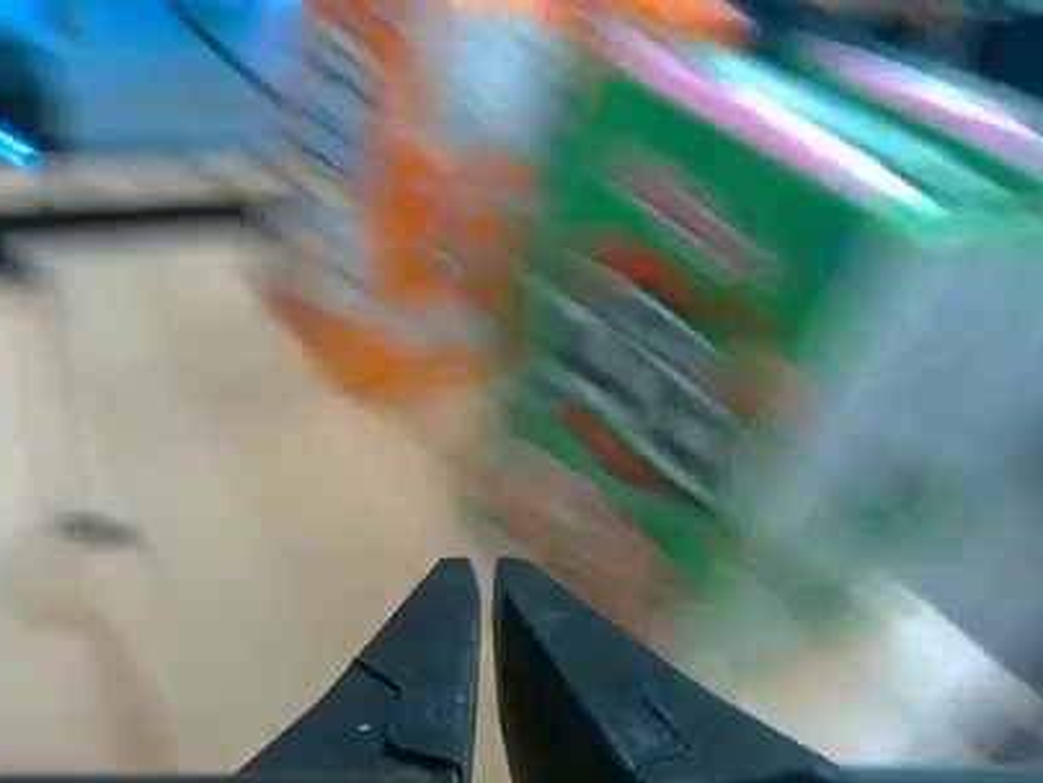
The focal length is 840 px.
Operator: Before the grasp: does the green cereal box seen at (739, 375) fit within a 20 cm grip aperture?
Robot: yes
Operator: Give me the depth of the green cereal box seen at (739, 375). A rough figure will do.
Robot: Around 14 cm.
